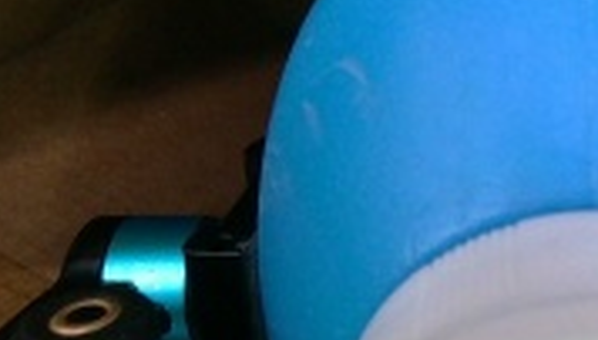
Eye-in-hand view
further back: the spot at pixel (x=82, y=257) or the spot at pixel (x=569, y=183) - The spot at pixel (x=82, y=257).
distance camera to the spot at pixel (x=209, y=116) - 155 mm.
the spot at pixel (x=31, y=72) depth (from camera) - 132 mm.
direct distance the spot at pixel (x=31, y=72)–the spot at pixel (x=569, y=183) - 98 mm.
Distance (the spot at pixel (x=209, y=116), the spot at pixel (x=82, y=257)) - 74 mm.
